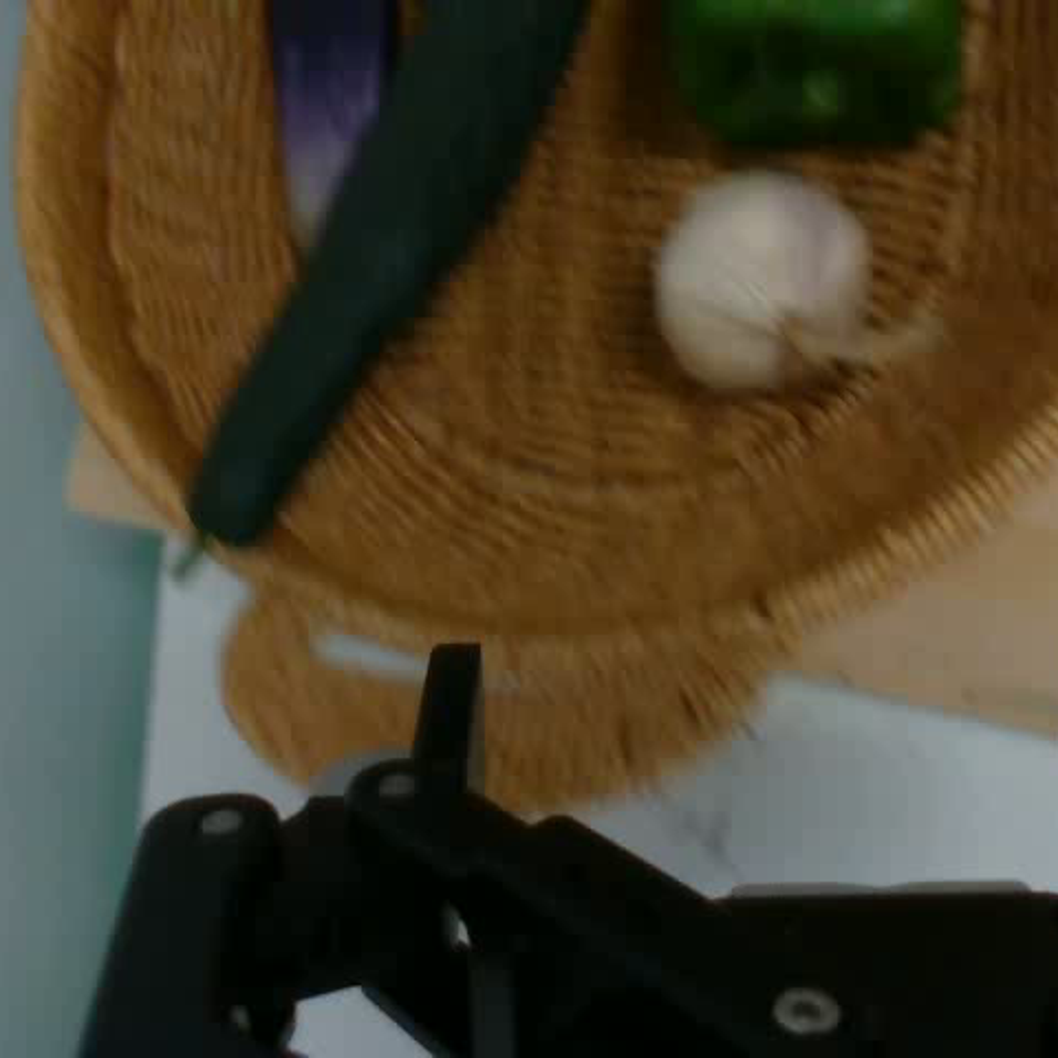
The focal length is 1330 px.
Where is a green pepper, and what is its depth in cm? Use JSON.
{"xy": [772, 71], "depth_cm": 28.0}
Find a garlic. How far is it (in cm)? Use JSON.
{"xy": [763, 263], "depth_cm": 28.0}
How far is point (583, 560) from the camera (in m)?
0.315
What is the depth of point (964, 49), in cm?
28.8
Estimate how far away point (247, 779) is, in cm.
39.3
